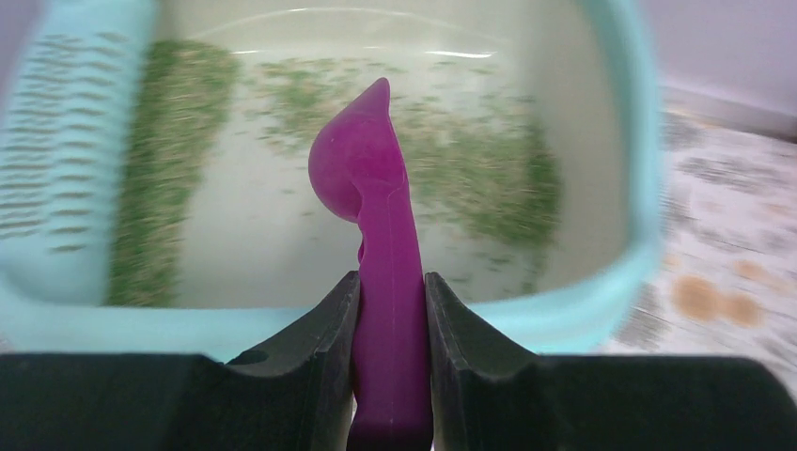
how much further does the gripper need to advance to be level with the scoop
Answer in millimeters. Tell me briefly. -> Approx. 51 mm.
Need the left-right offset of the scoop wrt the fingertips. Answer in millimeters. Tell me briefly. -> 16 mm left.
